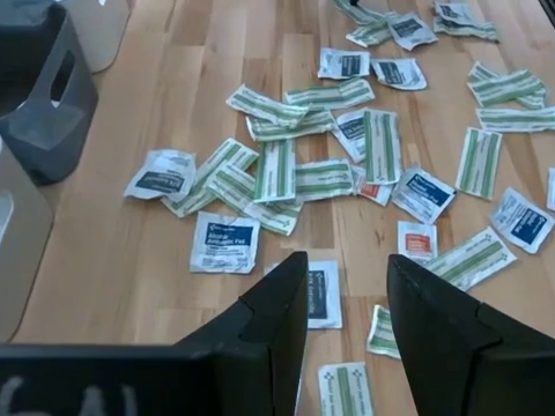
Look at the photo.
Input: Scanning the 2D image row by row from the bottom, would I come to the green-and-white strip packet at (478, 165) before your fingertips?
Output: no
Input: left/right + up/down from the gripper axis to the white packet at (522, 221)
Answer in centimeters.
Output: right: 16.7 cm; down: 6.5 cm
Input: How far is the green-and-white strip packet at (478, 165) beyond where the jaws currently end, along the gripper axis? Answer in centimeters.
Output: roughly 25.5 cm
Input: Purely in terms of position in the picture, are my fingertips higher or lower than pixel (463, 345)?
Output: higher
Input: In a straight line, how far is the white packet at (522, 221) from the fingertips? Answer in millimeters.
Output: roughly 277 mm
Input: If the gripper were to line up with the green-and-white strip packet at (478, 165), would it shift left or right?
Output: right
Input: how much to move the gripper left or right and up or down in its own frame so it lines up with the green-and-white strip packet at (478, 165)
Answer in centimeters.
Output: right: 14.0 cm; down: 2.6 cm
